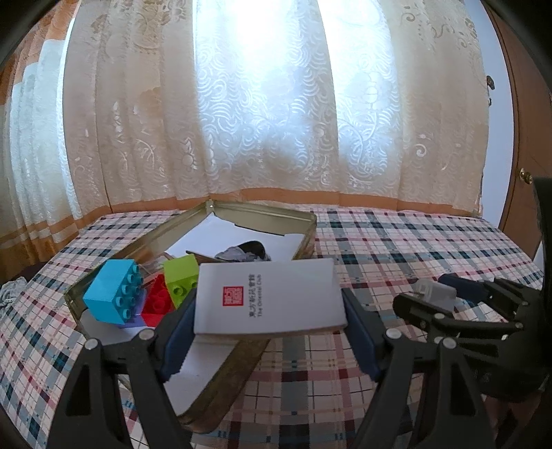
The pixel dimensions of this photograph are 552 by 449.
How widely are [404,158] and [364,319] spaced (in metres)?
0.441

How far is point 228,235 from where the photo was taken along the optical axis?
0.333m

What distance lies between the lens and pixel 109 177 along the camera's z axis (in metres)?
0.413

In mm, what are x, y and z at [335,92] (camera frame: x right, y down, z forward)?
(127, -282, 330)

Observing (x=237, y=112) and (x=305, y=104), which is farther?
(x=237, y=112)

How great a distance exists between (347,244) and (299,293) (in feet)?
0.779

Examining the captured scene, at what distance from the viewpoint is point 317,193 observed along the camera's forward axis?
1.425 ft

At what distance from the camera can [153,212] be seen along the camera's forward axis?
45.3 cm

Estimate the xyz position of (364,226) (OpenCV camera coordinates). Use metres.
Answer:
(0.175, -0.018, 0.367)

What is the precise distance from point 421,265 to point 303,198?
274 mm

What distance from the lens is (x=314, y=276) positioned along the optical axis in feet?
0.358

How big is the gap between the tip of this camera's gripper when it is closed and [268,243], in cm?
18.6

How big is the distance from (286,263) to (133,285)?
16.2 centimetres

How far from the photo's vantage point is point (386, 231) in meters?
0.348

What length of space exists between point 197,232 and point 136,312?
0.184 meters

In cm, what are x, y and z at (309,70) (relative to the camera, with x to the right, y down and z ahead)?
(7.1, -29.8, 28.8)

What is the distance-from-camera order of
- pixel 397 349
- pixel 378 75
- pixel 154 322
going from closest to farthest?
pixel 397 349
pixel 154 322
pixel 378 75

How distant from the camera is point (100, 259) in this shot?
0.934 feet

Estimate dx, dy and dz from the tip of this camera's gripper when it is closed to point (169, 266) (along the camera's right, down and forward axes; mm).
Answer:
(-89, -8, 41)

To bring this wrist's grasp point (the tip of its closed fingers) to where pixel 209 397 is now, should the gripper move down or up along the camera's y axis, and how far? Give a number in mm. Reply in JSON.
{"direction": "down", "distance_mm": 58}

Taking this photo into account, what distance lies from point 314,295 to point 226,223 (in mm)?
280

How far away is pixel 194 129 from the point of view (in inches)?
14.05

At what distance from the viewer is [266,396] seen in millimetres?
127

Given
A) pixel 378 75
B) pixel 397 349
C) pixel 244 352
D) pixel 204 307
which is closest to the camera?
pixel 397 349

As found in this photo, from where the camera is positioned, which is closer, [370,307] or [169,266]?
[169,266]

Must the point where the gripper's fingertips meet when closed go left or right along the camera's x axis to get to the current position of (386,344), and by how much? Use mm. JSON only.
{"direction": "right", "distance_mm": 46}

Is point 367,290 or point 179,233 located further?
point 179,233
